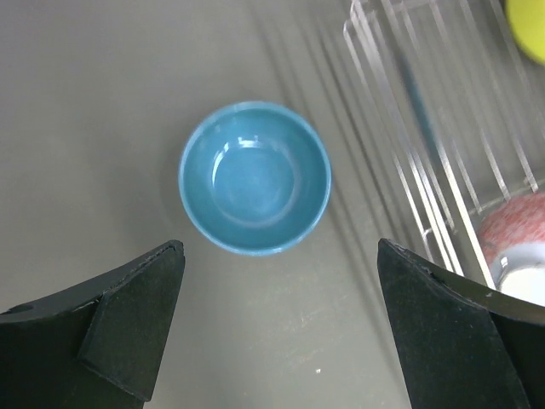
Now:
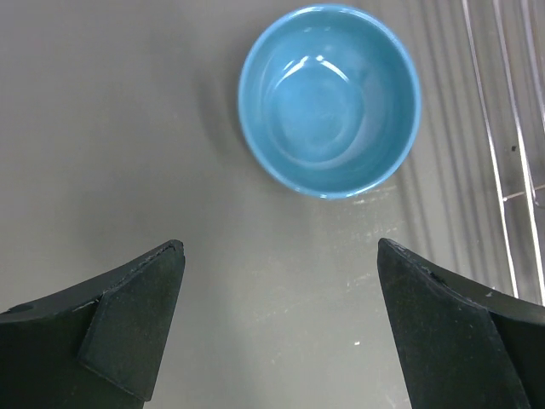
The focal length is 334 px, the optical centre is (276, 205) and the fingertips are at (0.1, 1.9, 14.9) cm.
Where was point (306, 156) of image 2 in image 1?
[252, 215]
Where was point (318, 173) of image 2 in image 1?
[263, 228]
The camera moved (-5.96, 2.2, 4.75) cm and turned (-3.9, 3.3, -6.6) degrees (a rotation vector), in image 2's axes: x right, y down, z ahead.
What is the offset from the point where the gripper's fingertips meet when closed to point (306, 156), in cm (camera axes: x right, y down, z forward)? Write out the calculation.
In image 1: (252, 215)
Lens distortion: small
Corrected for the turn = (252, 215) rotated by (3.9, -3.3, 6.6) degrees = (233, 188)
Parallax in x = 233 - 306 = -73 px
Pixels from centre = 233 - 276 = -43 px
Depth = (focal length * move right - pixels from centre * move ahead) / parallax = (334 * (-5.96) - (-43) * 4.75) / (-73) = (-1990.64 - (-204.25)) / (-73) = -1786.39 / (-73) = 24.5 cm
Right of the camera = (x - centre x) * depth / focal length = (306 - 276) * 24.5 / 334 = 2.2 cm
Down from the camera = (y - centre y) * depth / focal length = (156 - 205) * 24.5 / 334 = -3.6 cm
Offset = (right, down, depth) - fingertips = (2.2, -3.6, 24.5) - (0.1, 1.9, 14.9) = (2.1, -5.5, 9.6) cm
Would closing now pinch that exact spot? no
